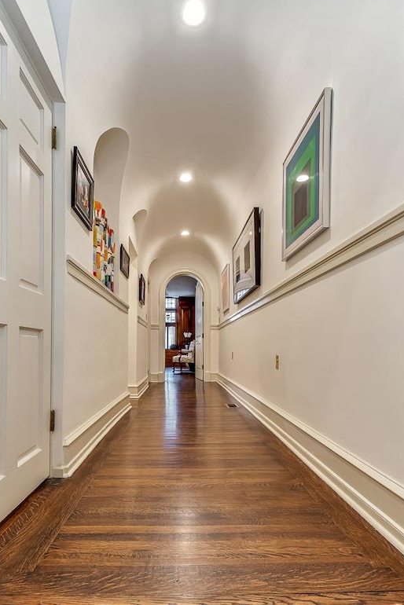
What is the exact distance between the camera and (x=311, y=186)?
6.41ft

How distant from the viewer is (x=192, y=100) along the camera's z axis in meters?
2.50

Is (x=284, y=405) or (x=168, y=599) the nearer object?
(x=168, y=599)

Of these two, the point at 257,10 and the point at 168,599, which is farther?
the point at 257,10

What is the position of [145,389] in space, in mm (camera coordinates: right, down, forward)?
(-897, 1401, 5018)

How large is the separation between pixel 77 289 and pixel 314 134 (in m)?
1.63

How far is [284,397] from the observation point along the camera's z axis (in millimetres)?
2331

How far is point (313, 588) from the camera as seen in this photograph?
0.84m

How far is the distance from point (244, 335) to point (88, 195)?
258 centimetres

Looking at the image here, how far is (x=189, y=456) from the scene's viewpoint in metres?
1.89

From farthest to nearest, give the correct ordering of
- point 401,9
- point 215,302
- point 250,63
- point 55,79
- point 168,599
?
point 215,302
point 250,63
point 55,79
point 401,9
point 168,599

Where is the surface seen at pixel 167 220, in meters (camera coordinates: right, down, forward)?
(-0.50, -1.17, 4.78)

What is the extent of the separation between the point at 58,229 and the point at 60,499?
1283mm

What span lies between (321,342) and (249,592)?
3.99ft

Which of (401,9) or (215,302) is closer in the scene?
(401,9)

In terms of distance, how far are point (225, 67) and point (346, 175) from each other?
1.22 m

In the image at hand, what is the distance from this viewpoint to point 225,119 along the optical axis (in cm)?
268

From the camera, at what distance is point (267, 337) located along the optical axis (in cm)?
290

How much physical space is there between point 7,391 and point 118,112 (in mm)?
2066

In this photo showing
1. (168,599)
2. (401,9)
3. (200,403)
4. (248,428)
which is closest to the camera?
(168,599)

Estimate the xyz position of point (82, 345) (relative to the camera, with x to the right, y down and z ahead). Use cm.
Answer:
(-73, 27, 193)

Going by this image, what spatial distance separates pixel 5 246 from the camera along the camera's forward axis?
1.22 m

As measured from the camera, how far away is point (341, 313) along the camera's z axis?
1.56 m
